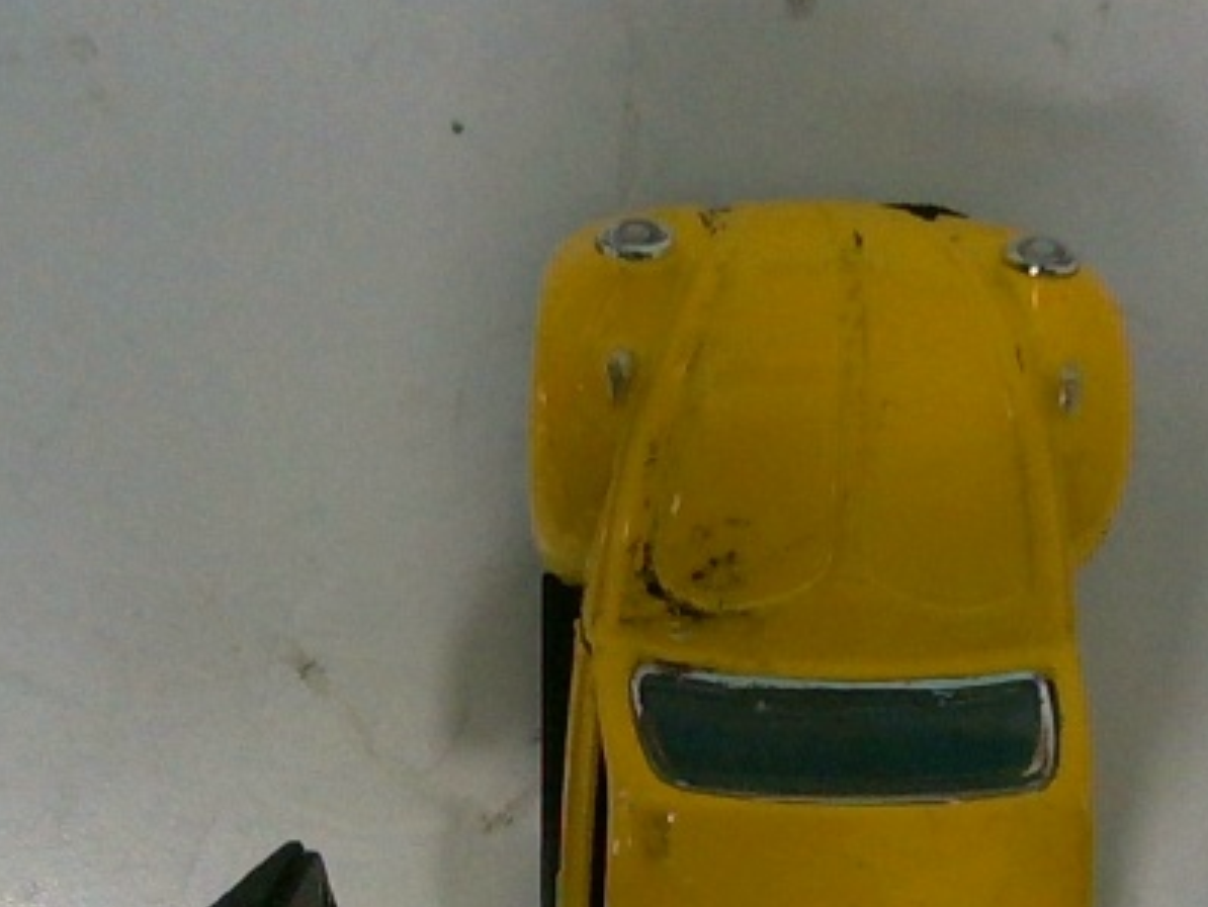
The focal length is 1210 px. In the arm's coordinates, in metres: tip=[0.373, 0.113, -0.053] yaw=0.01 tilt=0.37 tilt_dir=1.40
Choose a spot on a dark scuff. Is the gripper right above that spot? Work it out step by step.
Dark scuff: at (687, 571)
Going straight down, the gripper lands at: (763, 852)
Error right in the image ≈ -0.009 m
Error up in the image ≈ 0.025 m
Image right, in the arm's axes = (cos(yaw), sin(yaw)) = (cos(0.01), sin(0.01)) = (1.000, 0.010)
Image up, in the arm's axes = (-sin(yaw), cos(yaw)) = (-0.010, 1.000)
Move = error right * image right + error up * image up = -0.009 * (1.000, 0.010) + 0.025 * (-0.010, 1.000) = (-0.009, 0.025) m
Goal = tip + move = (0.373, 0.113) + (-0.009, 0.025) = (0.364, 0.138) m
Length of the move = sqrt((-0.009)^2 + 0.025^2) = 0.027 m
Lined up (within 0.02 m)? 0.027 >= 0.02, so no
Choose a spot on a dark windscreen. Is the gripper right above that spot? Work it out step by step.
Dark windscreen: at (839, 735)
Going straight down, the gripper lands at: (763, 852)
Error right in the image ≈ 0.002 m
Error up in the image ≈ 0.015 m
Image right, in the arm's axes = (cos(yaw), sin(yaw)) = (cos(0.01), sin(0.01)) = (1.000, 0.010)
Image up, in the arm's axes = (-sin(yaw), cos(yaw)) = (-0.010, 1.000)
Move = error right * image right + error up * image up = 0.002 * (1.000, 0.010) + 0.015 * (-0.010, 1.000) = (0.002, 0.015) m
Goal = tip + move = (0.373, 0.113) + (0.002, 0.015) = (0.375, 0.128) m
Length of the move = sqrt(0.002^2 + 0.015^2) = 0.015 m
Lined up (within 0.02 m)? 0.015 < 0.02, so yes
